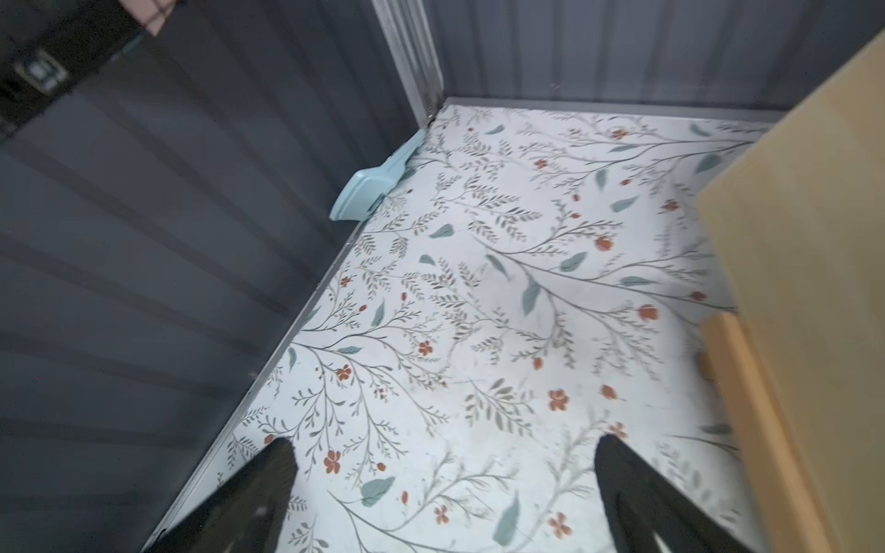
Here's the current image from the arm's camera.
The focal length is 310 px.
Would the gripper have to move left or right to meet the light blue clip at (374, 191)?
Left.
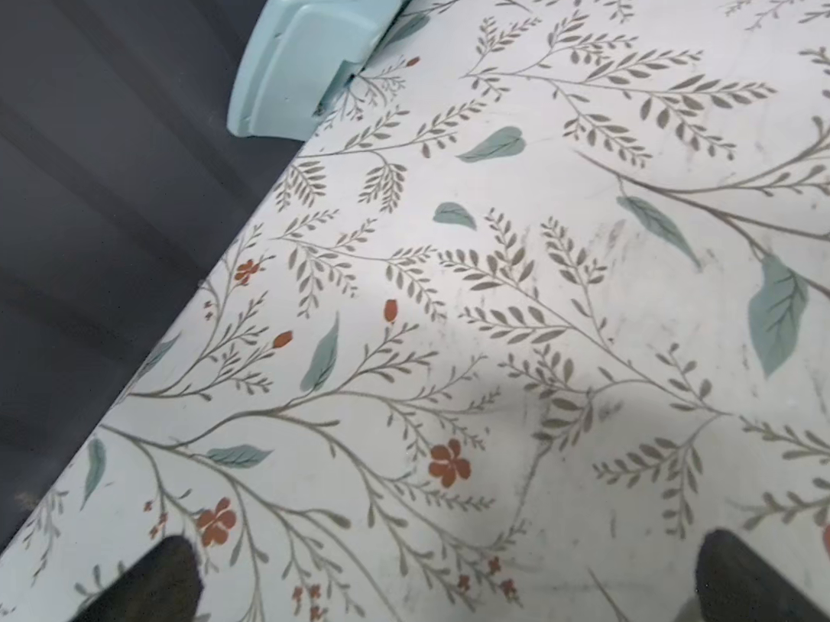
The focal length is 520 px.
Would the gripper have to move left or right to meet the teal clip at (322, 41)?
Left.
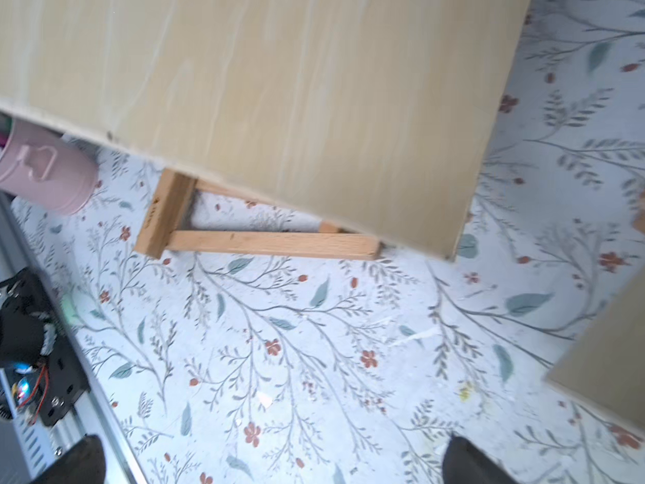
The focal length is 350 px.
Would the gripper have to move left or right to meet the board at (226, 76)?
Left.
